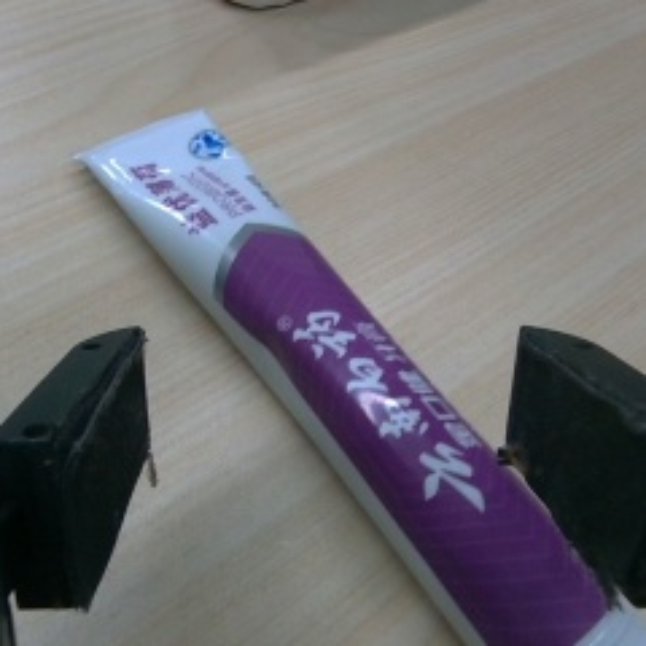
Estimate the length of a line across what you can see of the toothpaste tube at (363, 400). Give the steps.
Real size ≈ 2.8 cm
Endpoints: (315, 442), (409, 361)
Apparent size = √((409 - 315)² + (442 - 361)²) = 124 px
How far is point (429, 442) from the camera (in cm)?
11.8
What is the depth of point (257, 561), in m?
0.13
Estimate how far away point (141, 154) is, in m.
0.17
